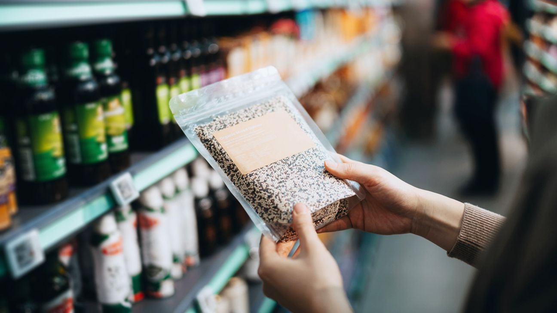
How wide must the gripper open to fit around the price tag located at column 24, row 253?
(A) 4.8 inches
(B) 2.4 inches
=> B
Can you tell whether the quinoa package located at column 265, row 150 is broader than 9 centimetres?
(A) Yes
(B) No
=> A
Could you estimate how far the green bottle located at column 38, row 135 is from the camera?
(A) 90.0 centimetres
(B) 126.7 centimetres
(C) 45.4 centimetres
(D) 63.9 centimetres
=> A
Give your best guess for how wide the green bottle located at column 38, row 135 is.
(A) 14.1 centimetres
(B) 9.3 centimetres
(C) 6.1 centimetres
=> C
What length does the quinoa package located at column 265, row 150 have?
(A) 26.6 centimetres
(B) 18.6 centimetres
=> A
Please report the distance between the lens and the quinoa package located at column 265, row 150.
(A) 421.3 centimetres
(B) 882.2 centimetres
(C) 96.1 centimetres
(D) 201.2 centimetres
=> C
